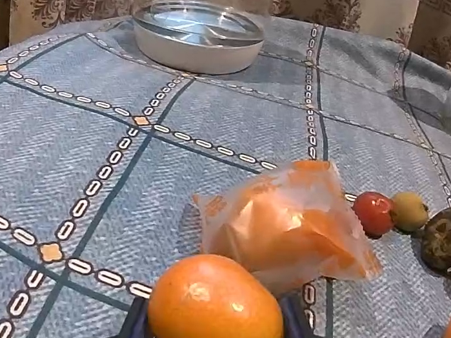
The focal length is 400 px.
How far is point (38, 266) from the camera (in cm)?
16.8
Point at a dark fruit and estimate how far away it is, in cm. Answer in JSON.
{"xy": [447, 241], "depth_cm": 21.9}
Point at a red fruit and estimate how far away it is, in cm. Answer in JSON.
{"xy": [375, 212], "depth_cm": 23.4}
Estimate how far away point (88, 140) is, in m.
0.243
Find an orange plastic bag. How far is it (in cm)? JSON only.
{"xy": [286, 224], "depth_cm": 16.4}
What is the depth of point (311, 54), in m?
0.488
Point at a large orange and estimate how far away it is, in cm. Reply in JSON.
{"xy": [214, 317], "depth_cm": 9.7}
